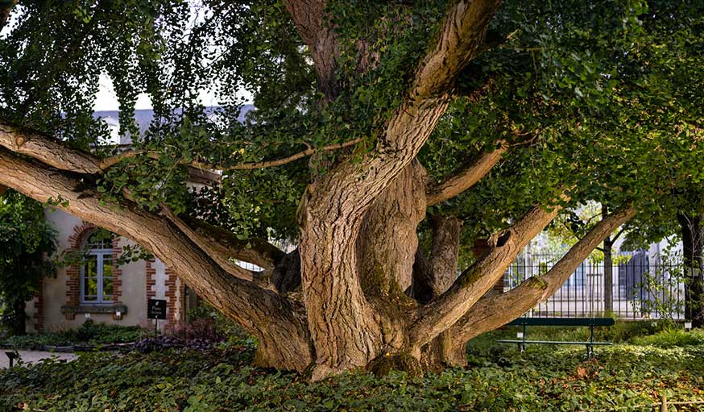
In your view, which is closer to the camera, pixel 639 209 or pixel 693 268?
pixel 639 209

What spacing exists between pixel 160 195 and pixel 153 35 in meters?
1.34

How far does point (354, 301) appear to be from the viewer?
7805mm

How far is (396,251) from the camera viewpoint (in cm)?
885

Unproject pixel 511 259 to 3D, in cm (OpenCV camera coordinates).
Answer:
(187, 62, 917)

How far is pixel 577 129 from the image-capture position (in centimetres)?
710

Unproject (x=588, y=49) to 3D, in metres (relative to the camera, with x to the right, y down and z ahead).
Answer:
(1.50, -0.99, 4.96)

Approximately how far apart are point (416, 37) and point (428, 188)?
3.48m

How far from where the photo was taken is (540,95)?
662 centimetres

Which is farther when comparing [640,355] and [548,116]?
[640,355]

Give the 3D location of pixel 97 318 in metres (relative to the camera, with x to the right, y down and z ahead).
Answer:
(-6.21, 2.76, 19.09)

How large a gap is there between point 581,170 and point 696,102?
1396mm

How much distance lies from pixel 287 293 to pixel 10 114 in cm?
410

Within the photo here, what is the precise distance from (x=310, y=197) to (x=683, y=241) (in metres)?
11.8

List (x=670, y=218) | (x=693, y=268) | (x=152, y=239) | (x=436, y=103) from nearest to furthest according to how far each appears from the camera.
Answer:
(x=436, y=103)
(x=152, y=239)
(x=670, y=218)
(x=693, y=268)

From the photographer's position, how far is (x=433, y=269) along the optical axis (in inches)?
394

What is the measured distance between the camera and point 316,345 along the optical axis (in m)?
8.12

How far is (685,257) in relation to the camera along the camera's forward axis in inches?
625

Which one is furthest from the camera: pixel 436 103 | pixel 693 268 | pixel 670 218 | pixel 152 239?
pixel 693 268

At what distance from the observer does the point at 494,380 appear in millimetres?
7945

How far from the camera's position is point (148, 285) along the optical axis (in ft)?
60.8

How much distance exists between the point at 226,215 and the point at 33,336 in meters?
10.1

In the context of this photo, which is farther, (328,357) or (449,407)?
(328,357)
